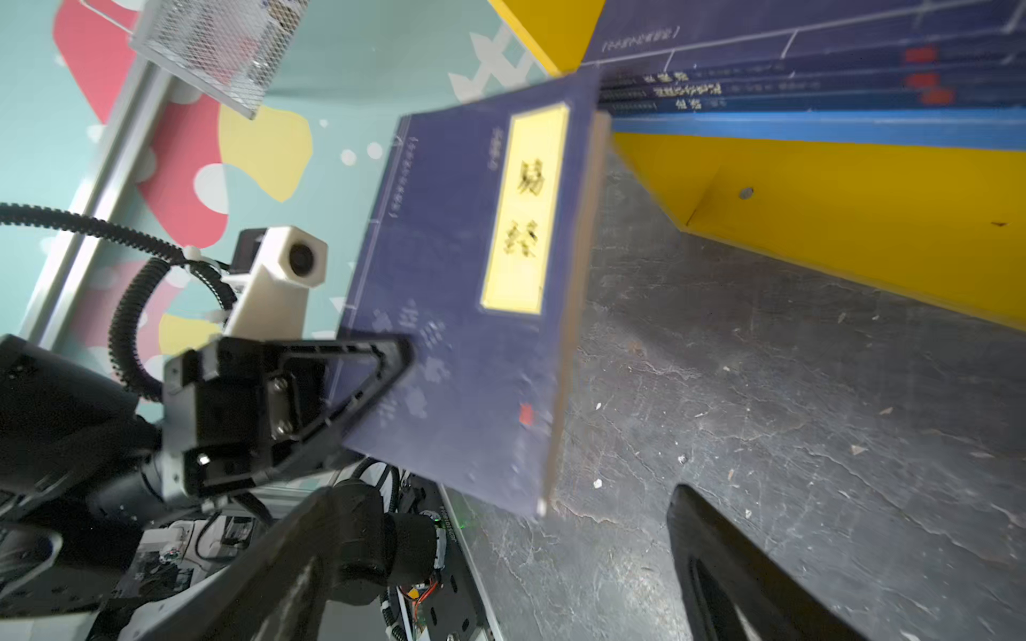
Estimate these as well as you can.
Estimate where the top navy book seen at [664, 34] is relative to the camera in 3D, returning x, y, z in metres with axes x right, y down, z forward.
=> (0.074, -0.119, 0.166)
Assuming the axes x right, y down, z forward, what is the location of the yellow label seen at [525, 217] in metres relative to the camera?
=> (0.010, -0.040, 0.170)
